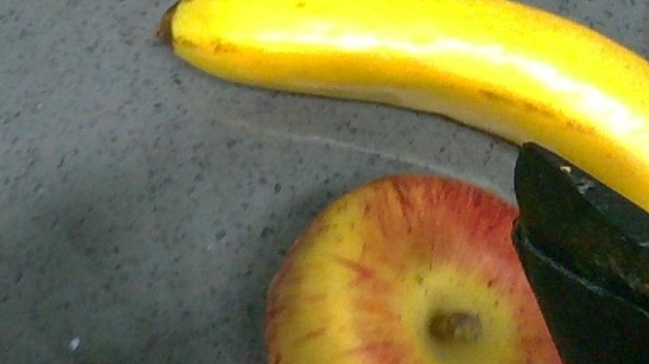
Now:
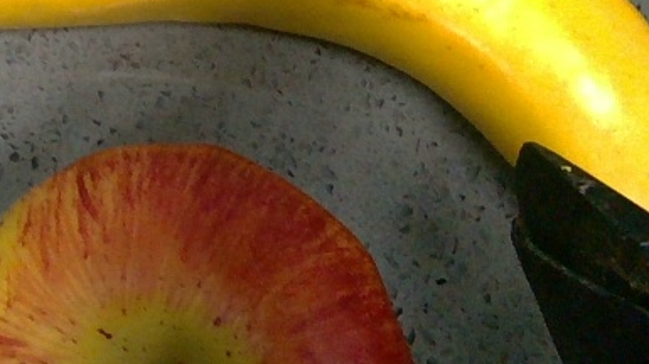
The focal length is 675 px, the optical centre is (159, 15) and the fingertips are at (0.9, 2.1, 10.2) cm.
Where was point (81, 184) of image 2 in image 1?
[398, 190]
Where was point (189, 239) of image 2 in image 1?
[473, 231]
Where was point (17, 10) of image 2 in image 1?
[287, 76]
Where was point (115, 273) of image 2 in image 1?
[427, 244]
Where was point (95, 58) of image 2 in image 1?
[323, 120]
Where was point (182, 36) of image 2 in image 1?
[389, 115]
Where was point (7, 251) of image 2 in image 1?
[358, 220]
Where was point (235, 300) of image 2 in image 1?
[502, 272]
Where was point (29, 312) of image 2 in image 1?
[376, 256]
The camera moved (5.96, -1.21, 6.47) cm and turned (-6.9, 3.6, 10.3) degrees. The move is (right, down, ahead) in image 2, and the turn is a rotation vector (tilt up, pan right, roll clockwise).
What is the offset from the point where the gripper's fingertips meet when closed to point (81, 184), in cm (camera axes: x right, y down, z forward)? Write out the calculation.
Same point in image 1: (398, 190)
Lens distortion: small
With the camera's turn undone = (398, 190) rotated by (6.9, -3.6, -10.3) degrees = (366, 64)
Parallax in x = 366 - 81 = 285 px
Pixels from centre = 366 - 159 = 207 px
Depth = (focal length * move right - pixels from centre * move ahead) / parallax = (675 * 5.96 - 207 * 6.47) / 285 = (4023 - 1339.29) / 285 = 2683.71 / 285 = 9.4 cm
Right of the camera = (x - centre x) * depth / focal length = (81 - 159) * 9.4 / 675 = -1.1 cm
Down from the camera = (y - centre y) * depth / focal length = (184 - 15) * 9.4 / 675 = 2.4 cm
From the fingertips = (right, down, depth) - fingertips = (-1.1, 2.4, 9.4) - (0.9, 2.1, 10.2) = (-2.0, 0.3, -0.8) cm
If I closed now, would that point be between the fingertips? yes
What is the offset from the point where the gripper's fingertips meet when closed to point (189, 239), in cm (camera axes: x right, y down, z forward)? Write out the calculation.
Same point in image 1: (473, 231)
Lens distortion: small
With the camera's turn undone = (473, 231) rotated by (6.9, -3.6, -10.3) degrees = (440, 88)
Parallax in x = 440 - 189 = 251 px
Pixels from centre = 440 - 159 = 281 px
Depth = (focal length * move right - pixels from centre * move ahead) / parallax = (675 * 5.96 - 281 * 6.47) / 251 = (4023 - 1818.07) / 251 = 2204.93 / 251 = 8.8 cm
Right of the camera = (x - centre x) * depth / focal length = (189 - 159) * 8.8 / 675 = 0.4 cm
Down from the camera = (y - centre y) * depth / focal length = (239 - 15) * 8.8 / 675 = 2.9 cm
From the fingertips = (right, down, depth) - fingertips = (0.4, 2.9, 8.8) - (0.9, 2.1, 10.2) = (-0.5, 0.8, -1.4) cm
If I closed now, would that point be between the fingertips? yes
